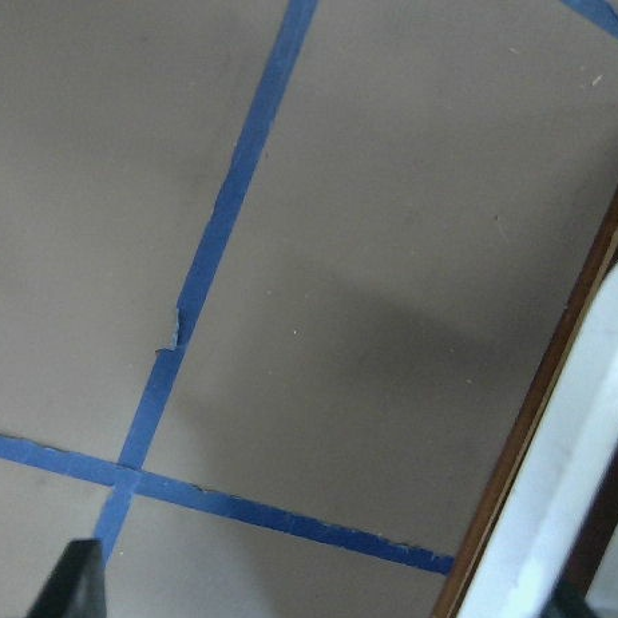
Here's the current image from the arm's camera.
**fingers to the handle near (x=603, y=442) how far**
That's about 8 cm.

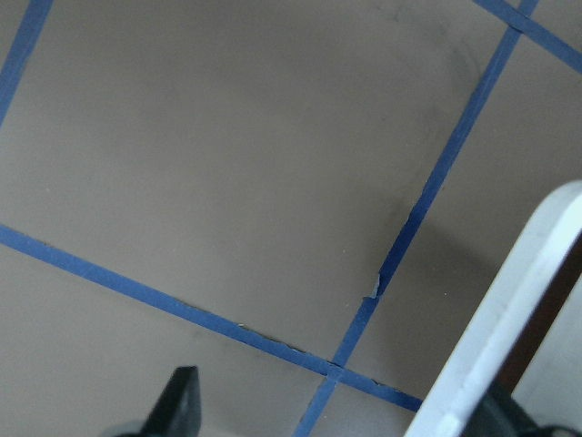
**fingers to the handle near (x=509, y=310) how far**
That's about 7 cm.

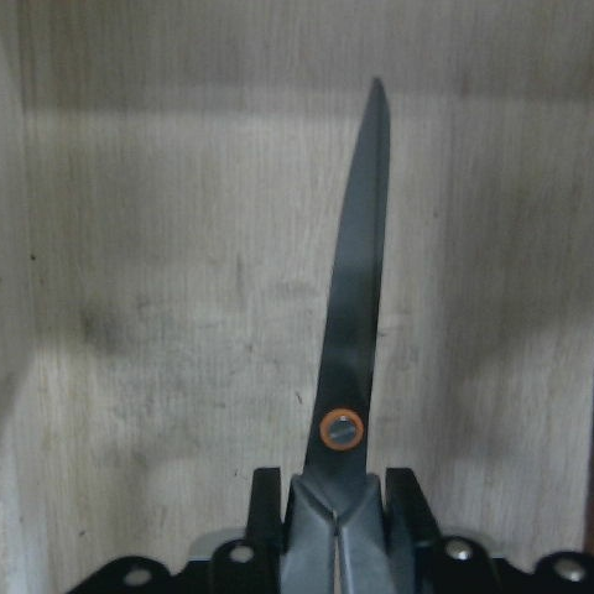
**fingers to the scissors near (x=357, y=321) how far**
That's about 6 cm.

